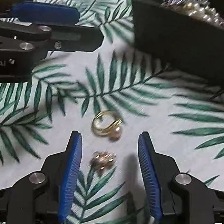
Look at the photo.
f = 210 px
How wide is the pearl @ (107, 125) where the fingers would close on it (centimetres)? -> Probably around 2.3 centimetres.
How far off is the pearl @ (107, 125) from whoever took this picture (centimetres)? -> Roughly 15.5 centimetres.
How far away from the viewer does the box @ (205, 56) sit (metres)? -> The depth is 0.154 metres.
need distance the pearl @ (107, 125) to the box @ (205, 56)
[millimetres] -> roughly 93 millimetres
